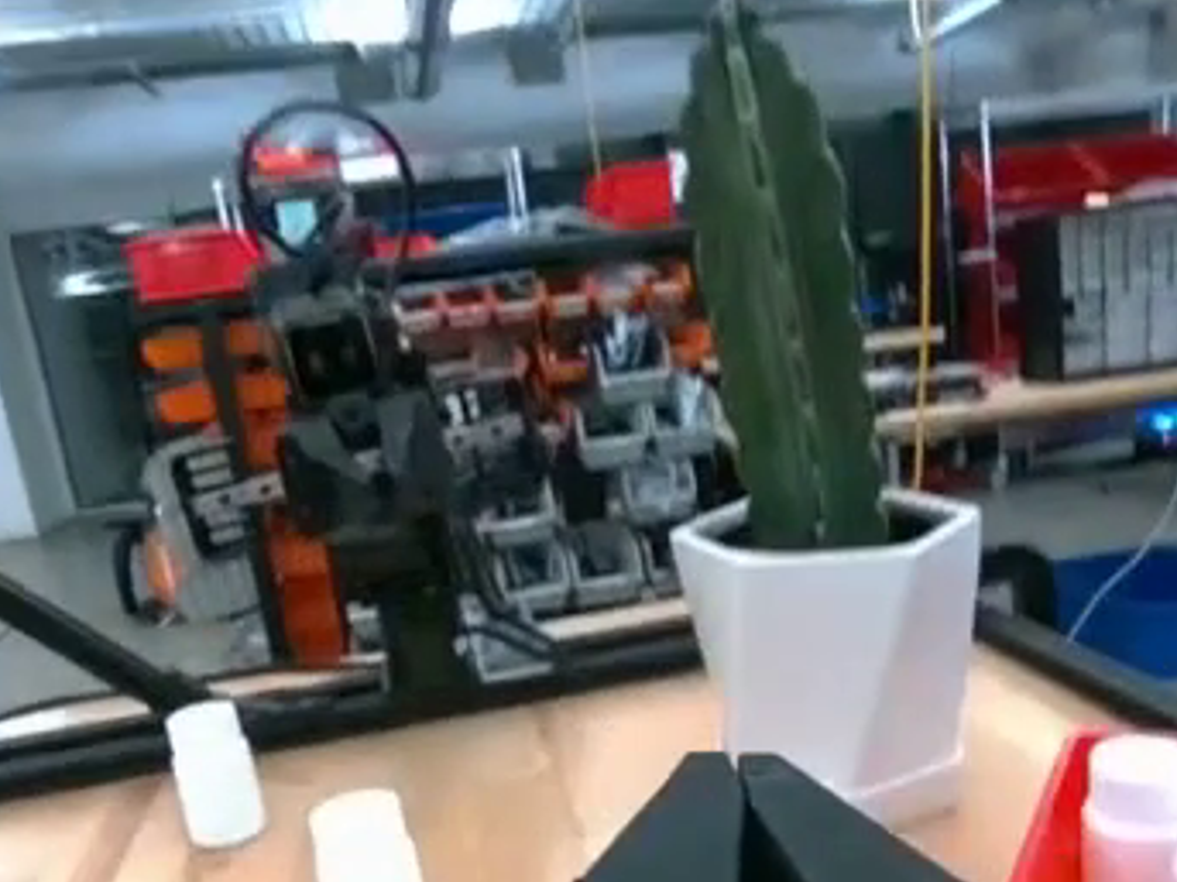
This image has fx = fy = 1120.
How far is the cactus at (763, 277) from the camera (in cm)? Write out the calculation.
True span ≈ 6.6 cm
Edges: (702, 286), (851, 265)
Apparent span = √((851 − 702)² + (286 − 265)²) = 150 px
Depth = focal length × true span / apparent span = 1120 × 6.6 / 150 = 49.3 cm
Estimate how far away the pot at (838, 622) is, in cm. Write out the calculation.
True span ≈ 12.0 cm
Edges: (705, 657), (969, 657)
Apparent span = 969 − 705 = 264 px
Depth = focal length × true span / apparent span = 1120 × 12.0 / 264 = 50.9 cm
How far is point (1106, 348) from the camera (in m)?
2.55
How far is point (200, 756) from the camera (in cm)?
57.7
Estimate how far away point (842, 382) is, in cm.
48.8
